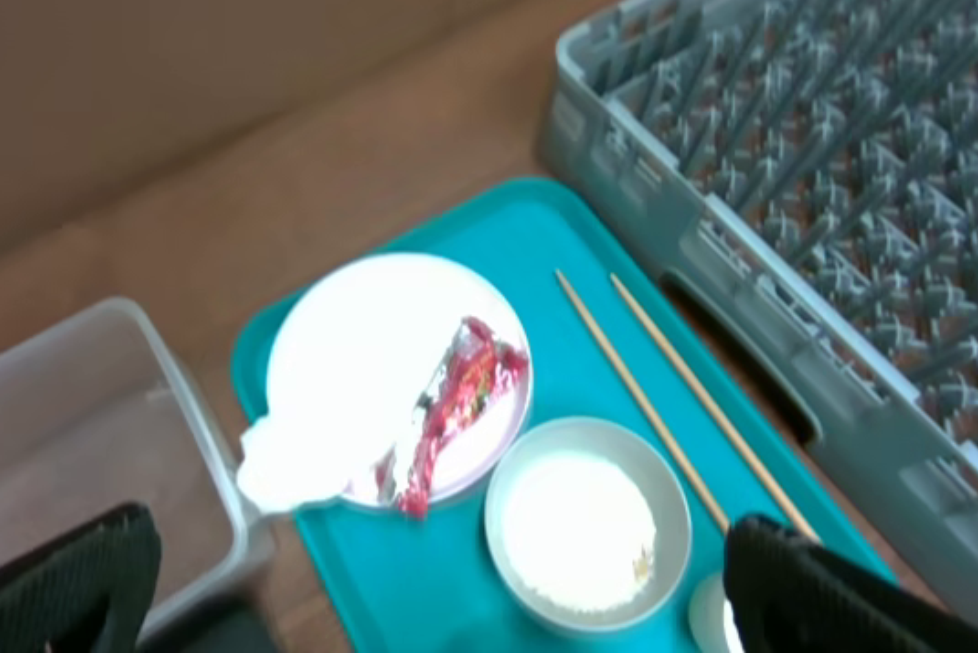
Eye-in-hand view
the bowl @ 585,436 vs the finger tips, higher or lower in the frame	higher
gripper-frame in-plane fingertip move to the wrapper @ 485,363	2.6 centimeters right; 12.9 centimeters down
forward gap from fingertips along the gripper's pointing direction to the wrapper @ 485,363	28.3 centimeters
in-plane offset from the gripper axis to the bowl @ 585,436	9.0 centimeters right; 16.0 centimeters down
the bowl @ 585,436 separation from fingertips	30.3 centimeters
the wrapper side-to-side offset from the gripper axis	2.6 centimeters right
